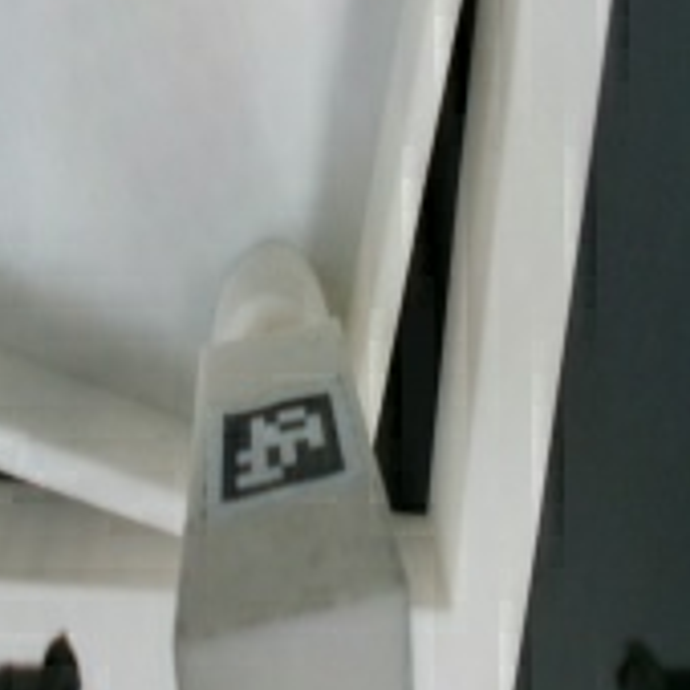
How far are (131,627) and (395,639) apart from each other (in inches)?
3.94

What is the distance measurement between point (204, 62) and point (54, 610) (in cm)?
8.5

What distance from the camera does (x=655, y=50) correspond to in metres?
0.18

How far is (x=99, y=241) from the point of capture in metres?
0.17

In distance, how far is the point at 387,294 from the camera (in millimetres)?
147

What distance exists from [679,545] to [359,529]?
162 mm

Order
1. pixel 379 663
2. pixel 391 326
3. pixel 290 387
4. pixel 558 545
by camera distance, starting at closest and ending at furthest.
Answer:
pixel 379 663 < pixel 290 387 < pixel 391 326 < pixel 558 545

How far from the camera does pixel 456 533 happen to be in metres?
0.17

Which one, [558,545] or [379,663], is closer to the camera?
[379,663]

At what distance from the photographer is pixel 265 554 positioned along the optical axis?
0.279 ft

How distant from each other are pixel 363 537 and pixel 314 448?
0.02 m

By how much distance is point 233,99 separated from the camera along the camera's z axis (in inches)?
6.39

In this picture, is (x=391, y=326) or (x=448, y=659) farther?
(x=448, y=659)

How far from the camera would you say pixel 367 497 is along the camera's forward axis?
0.09 meters

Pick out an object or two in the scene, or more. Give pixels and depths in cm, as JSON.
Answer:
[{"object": "leg", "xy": [290, 529], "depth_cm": 8.8}]

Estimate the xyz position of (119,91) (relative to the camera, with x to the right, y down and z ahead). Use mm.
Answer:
(-56, -36, 158)

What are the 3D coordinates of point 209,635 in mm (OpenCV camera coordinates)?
(-16, 20, 76)

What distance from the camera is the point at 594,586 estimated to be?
208mm
